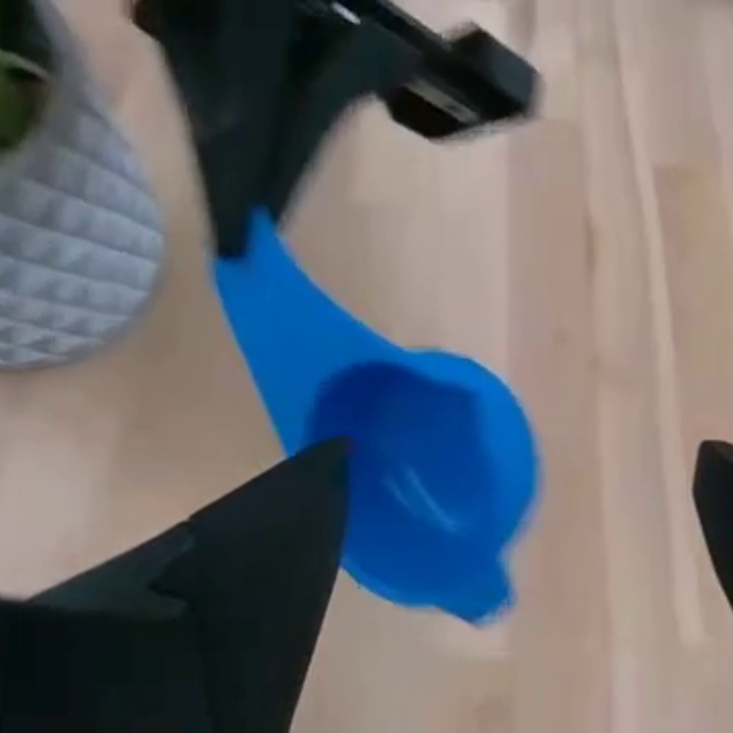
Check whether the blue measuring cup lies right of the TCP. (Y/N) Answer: N
